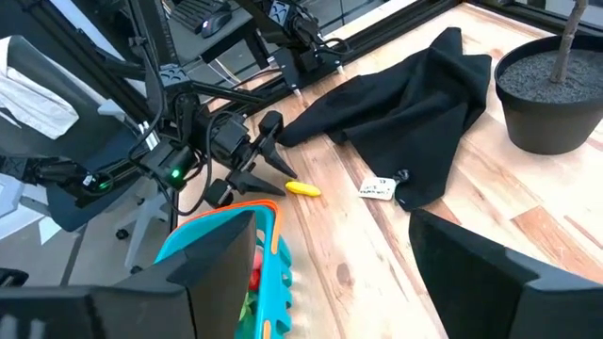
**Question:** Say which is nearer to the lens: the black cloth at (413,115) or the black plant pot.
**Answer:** The black plant pot

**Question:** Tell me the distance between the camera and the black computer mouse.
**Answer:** 1021 millimeters

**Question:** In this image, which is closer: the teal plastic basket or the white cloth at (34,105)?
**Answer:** The teal plastic basket

